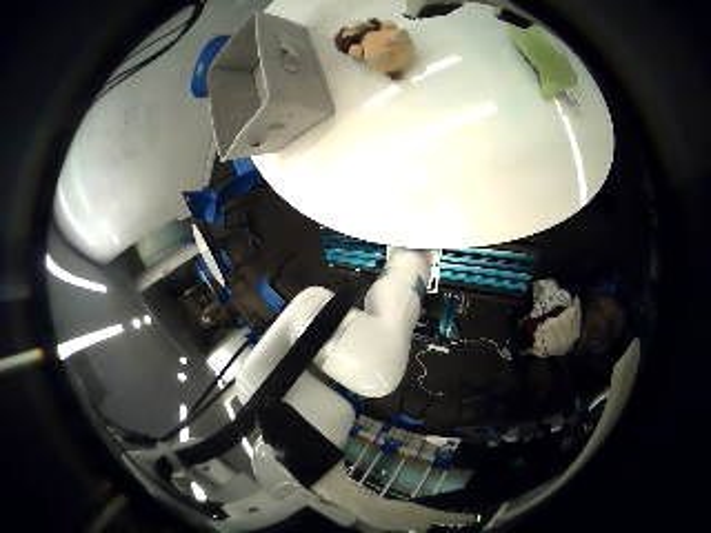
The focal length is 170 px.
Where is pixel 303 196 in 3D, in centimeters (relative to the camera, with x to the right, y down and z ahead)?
(-13.2, -18.0, 42.4)

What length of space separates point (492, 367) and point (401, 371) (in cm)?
198.9

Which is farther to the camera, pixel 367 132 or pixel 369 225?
pixel 369 225

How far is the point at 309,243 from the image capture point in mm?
1733

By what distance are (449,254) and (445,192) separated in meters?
0.172

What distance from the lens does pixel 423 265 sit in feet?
1.035

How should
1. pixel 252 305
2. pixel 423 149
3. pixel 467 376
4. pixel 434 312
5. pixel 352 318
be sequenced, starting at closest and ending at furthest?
pixel 352 318 < pixel 423 149 < pixel 434 312 < pixel 467 376 < pixel 252 305

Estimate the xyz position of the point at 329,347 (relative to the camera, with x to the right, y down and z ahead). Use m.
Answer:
(-0.026, 0.098, 0.181)

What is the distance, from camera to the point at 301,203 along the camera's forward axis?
0.442 m

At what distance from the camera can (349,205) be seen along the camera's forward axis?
1.198 ft

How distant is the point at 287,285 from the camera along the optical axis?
245.8 cm

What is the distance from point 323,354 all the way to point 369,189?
301 millimetres

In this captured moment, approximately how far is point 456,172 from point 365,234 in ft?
0.741

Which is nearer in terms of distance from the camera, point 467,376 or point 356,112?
point 356,112

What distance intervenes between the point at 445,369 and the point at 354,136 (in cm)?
229.2

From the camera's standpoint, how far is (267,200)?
5.861ft

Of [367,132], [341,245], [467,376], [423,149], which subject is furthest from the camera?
[467,376]

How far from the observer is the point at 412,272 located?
0.954 ft

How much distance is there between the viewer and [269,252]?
2.287m

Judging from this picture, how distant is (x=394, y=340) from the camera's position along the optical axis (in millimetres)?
191

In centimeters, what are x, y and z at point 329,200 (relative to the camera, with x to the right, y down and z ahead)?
(-5.4, -14.9, 38.7)

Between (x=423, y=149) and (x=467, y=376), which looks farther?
(x=467, y=376)

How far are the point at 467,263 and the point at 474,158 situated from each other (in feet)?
0.789
